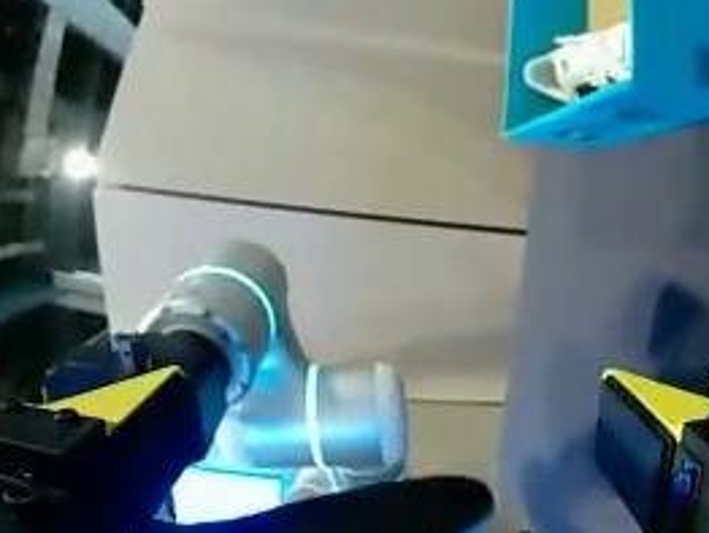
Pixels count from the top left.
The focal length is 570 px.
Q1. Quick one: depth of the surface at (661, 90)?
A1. 18.0in

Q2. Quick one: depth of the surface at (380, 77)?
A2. 73.4in

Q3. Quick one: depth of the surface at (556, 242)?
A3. 36.2in

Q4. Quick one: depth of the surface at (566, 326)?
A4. 33.8in

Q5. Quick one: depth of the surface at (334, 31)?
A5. 73.0in

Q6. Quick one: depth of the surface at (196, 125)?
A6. 70.5in

